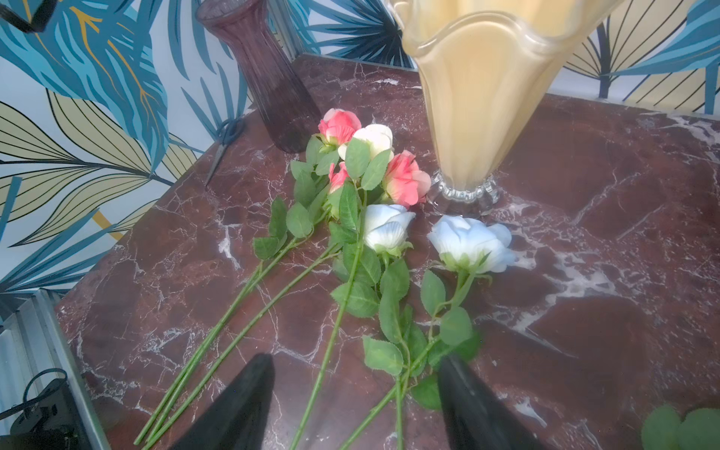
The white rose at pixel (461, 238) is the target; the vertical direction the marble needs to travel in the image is up.
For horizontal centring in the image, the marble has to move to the left.
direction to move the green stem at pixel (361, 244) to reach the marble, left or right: right
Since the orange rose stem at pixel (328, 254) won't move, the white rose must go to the left in the image to meet it.
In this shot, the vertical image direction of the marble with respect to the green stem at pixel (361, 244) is down.
